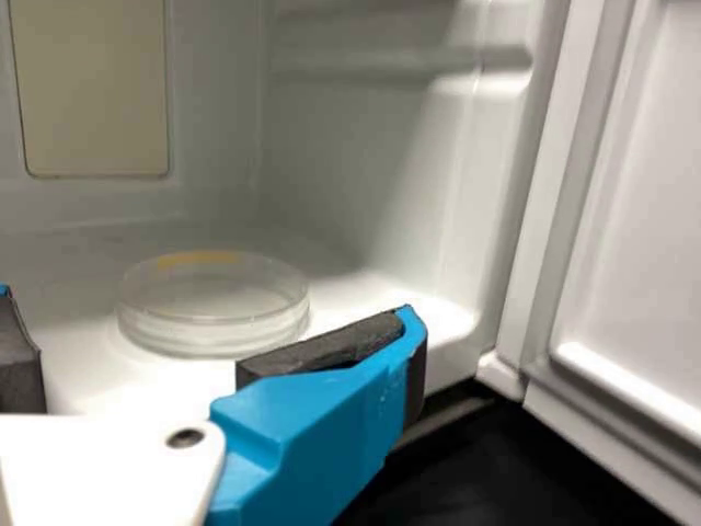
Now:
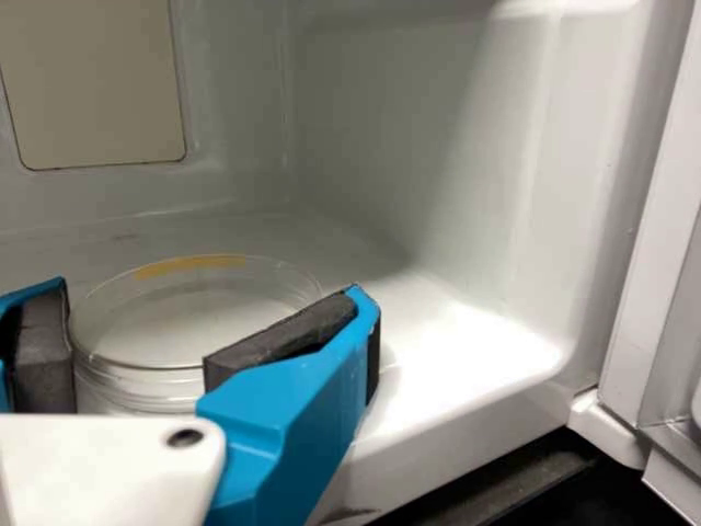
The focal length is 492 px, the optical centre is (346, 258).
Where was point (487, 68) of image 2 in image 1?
[427, 126]
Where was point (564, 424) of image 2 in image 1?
[472, 377]
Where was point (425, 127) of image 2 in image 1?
[381, 164]
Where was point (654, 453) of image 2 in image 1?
[530, 383]
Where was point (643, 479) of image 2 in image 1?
[523, 406]
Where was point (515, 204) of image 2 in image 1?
[443, 218]
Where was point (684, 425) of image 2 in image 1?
[546, 359]
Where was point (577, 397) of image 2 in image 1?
[482, 354]
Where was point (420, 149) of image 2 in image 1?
[376, 179]
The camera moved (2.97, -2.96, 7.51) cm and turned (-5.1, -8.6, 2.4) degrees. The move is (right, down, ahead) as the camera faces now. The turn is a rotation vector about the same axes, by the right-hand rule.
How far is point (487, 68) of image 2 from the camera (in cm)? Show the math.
In image 1: (427, 126)
Lens distortion: small
Without the rotation = (427, 126) rotated by (5.1, 8.6, -2.4) degrees = (502, 67)
Parallax in x = 502 − 487 = 15 px
Pixels from centre = 502 − 346 = 156 px
Depth = (focal length × move right − pixels from centre × move ahead) ÷ parallax = (492 × 2.97 − 156 × 7.51) ÷ 15 = (1461.24 − 1171.56) ÷ 15 = 289.68 ÷ 15 = 19.3 cm
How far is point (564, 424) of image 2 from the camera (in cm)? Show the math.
In image 1: (472, 377)
Lens distortion: small
Without the rotation = (472, 377) rotated by (5.1, 8.6, -2.4) degrees = (556, 329)
Parallax in y = 329 − 424 = -95 px
Pixels from centre = 329 − 258 = 71 px
Depth = (focal length × move down − pixels from centre × move ahead) ÷ parallax = (492 × (-2.96) − 71 × 7.51) ÷ (-95) = (-1456.32 − 533.21) ÷ (-95) = -1989.53 ÷ (-95) = 20.9 cm
